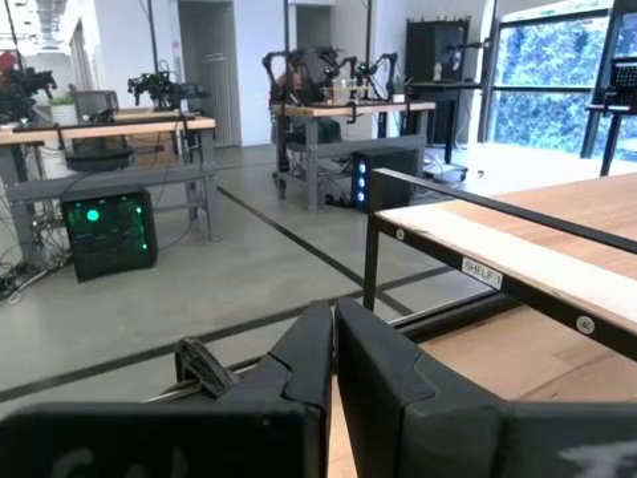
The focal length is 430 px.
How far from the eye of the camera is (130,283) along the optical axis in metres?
2.40

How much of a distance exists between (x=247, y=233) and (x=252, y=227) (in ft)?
0.35

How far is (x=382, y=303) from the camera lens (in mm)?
2164

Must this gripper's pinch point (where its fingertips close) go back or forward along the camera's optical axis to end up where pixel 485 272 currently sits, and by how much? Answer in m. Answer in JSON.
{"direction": "forward", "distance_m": 0.131}

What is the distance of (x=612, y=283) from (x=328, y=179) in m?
3.45

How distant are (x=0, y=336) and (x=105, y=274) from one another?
70.7 cm

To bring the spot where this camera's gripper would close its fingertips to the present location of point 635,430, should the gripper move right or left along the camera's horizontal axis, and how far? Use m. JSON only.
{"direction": "right", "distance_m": 0.023}

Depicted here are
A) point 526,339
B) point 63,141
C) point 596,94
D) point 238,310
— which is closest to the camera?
point 526,339

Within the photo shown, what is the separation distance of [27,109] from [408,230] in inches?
126.02

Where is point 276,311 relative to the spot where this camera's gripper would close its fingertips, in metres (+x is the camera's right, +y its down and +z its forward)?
(-0.211, 0.334, 1.990)

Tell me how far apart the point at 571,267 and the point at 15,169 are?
2983 millimetres

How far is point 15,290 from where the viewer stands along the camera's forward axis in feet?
7.67

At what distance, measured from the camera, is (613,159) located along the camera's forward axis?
4.22 meters

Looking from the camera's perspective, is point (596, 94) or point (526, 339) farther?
point (596, 94)

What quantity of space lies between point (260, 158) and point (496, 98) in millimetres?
2789

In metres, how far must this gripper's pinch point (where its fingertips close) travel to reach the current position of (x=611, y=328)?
0.14

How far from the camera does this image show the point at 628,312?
0.19 meters

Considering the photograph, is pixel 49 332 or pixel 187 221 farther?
pixel 187 221

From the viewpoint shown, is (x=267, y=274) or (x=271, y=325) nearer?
(x=271, y=325)

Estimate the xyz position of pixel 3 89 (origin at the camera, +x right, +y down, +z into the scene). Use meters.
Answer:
(-1.996, -0.946, 2.578)

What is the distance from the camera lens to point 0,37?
3383mm

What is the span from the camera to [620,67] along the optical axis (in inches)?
151.38

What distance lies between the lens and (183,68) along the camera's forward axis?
5290 mm

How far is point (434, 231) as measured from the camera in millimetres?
286

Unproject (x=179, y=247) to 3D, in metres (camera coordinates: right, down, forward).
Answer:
(-0.963, 0.060, 2.919)

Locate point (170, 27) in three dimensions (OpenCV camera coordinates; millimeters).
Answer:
(-1667, -2379, 4725)

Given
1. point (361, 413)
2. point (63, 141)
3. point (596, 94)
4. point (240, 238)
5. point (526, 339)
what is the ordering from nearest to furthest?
point (361, 413)
point (526, 339)
point (63, 141)
point (240, 238)
point (596, 94)
